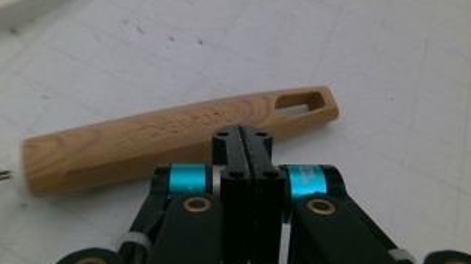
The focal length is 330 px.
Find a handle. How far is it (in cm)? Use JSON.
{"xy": [116, 148], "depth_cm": 11.0}
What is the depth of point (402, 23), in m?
0.18
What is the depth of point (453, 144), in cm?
14.5
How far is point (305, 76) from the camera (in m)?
0.16
